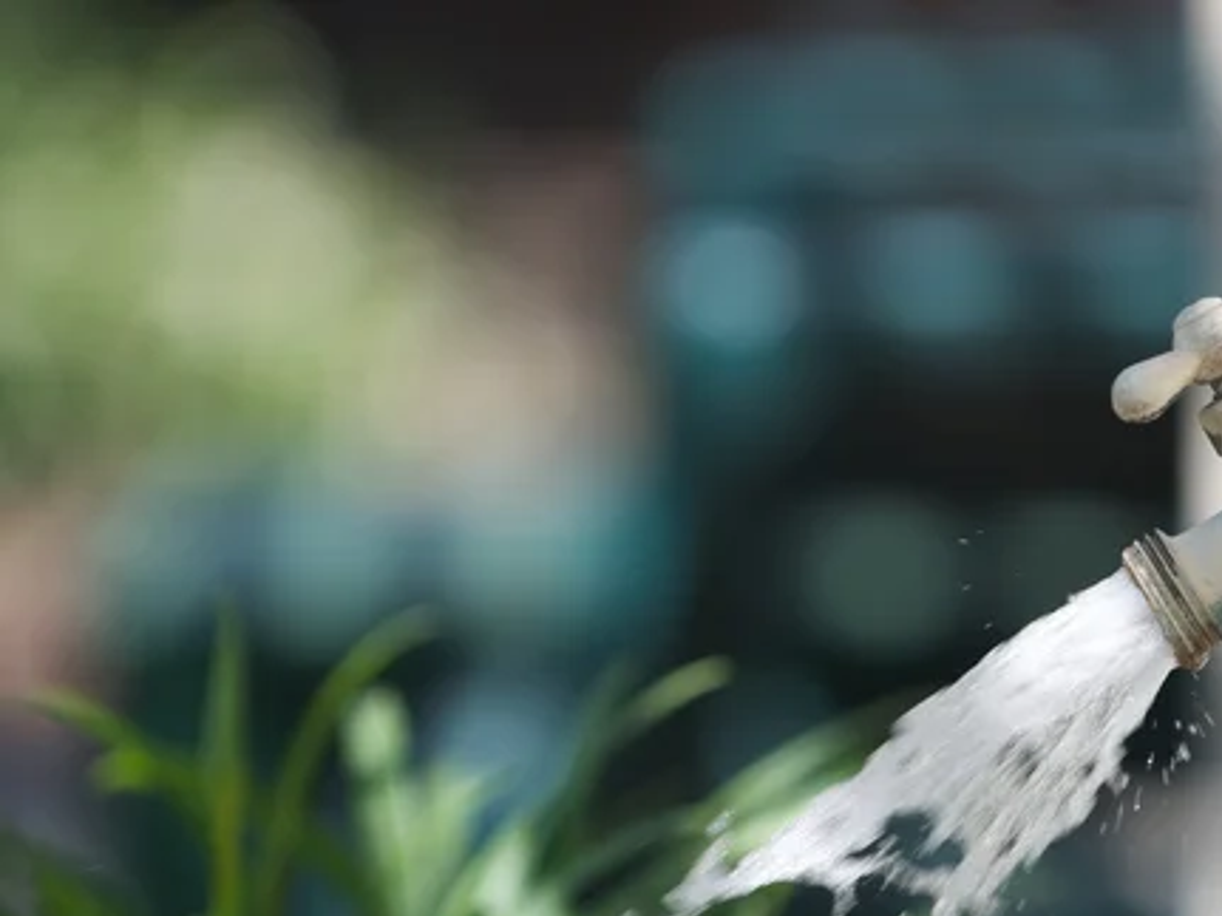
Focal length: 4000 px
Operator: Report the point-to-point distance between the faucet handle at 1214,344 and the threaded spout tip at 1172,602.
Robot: 2.1 inches.
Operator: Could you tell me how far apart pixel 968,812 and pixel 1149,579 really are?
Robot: 3.6 inches.
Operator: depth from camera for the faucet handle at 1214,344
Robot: 30.7 inches.
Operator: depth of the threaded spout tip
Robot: 31.2 inches.
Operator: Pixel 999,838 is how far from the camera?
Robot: 33.9 inches.
